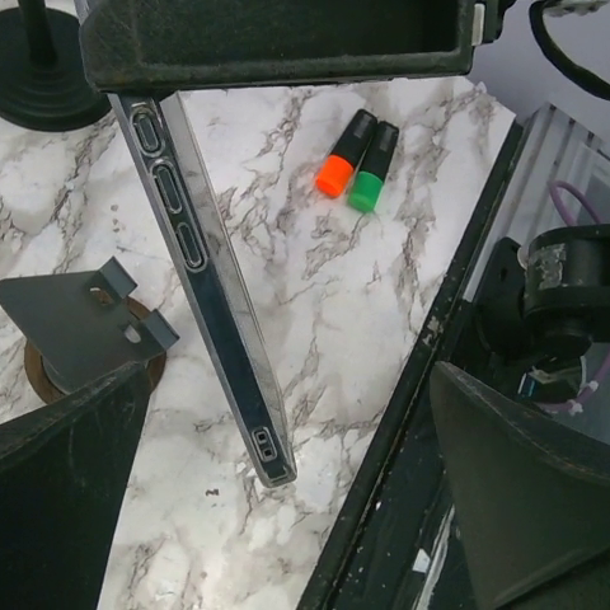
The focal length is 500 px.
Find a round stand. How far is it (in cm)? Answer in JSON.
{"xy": [23, 54], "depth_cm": 39.0}
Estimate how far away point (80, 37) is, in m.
0.106
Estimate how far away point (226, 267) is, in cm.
13.8
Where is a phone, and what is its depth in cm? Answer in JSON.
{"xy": [156, 126], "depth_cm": 11.7}
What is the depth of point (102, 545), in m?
0.114
